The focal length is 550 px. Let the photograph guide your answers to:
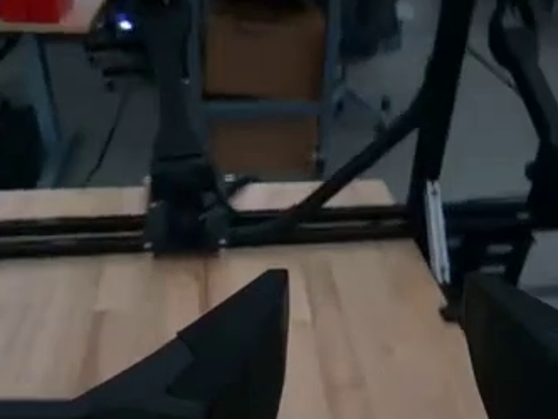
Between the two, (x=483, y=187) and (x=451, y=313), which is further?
(x=483, y=187)

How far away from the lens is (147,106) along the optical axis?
332.7 centimetres

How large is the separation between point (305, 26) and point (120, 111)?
1325mm

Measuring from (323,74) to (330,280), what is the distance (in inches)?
74.62

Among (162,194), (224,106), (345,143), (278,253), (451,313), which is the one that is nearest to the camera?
(451,313)

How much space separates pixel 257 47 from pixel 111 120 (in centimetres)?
110.2

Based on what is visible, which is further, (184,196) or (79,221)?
(79,221)

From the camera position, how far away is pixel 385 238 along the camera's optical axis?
0.881m

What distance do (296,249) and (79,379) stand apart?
13.90 inches

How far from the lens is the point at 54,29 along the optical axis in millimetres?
2078

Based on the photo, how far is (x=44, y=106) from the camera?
270.3cm

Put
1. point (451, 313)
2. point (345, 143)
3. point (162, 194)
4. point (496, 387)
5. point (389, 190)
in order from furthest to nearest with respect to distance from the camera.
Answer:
point (345, 143) > point (389, 190) > point (162, 194) > point (451, 313) > point (496, 387)

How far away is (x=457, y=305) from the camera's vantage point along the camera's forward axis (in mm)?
739

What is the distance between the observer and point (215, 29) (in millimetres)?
2411

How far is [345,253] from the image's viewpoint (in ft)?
2.773

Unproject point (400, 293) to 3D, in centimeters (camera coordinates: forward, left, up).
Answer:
(76.7, -17.5, -12.0)

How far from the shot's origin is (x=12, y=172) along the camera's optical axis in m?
2.475

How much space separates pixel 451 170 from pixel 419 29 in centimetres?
219.7

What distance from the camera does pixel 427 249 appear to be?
0.842 m

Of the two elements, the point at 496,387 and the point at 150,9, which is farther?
the point at 150,9

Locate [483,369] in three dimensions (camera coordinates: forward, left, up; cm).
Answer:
(9.4, -3.6, -2.8)

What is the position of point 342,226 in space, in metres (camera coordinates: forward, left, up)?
(0.886, -0.105, -0.027)

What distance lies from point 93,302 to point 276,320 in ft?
2.325
